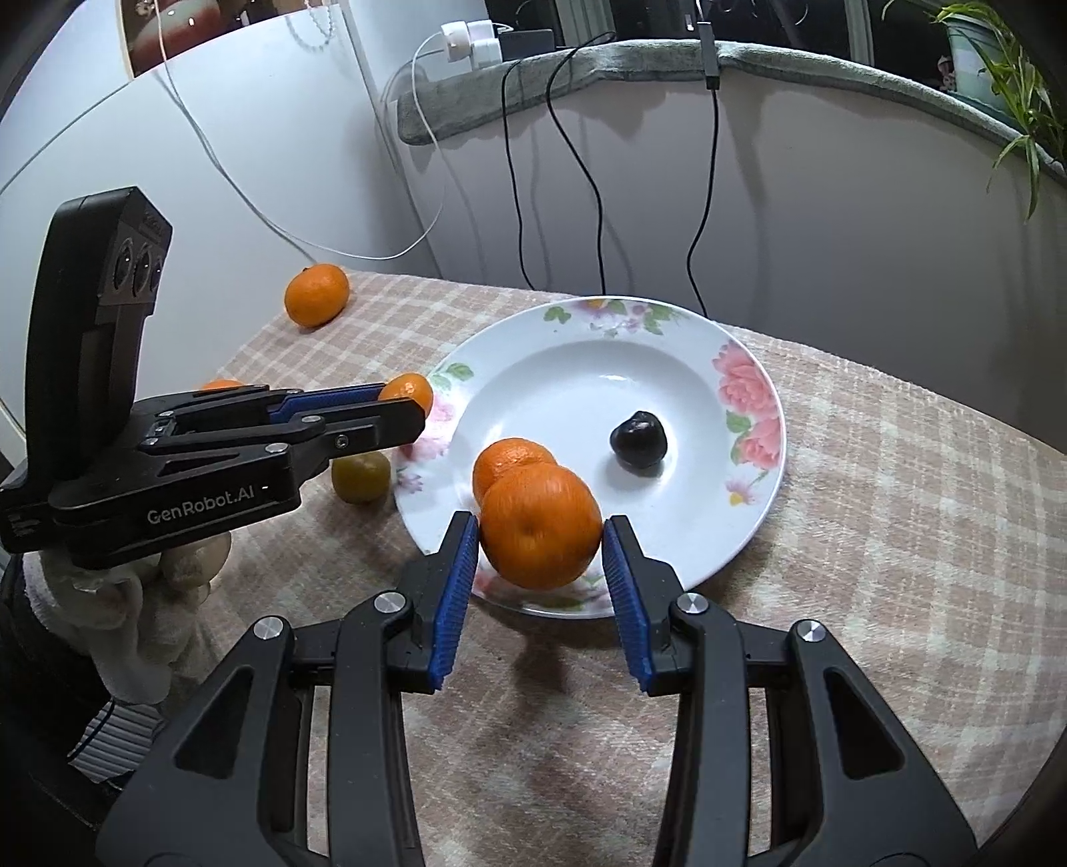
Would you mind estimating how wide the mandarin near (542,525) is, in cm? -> 4 cm
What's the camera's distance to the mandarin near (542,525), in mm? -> 107 mm
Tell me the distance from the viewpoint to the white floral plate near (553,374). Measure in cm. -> 23 cm
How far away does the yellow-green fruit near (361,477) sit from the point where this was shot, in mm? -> 197 mm
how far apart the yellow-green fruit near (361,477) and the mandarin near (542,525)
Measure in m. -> 0.13 m
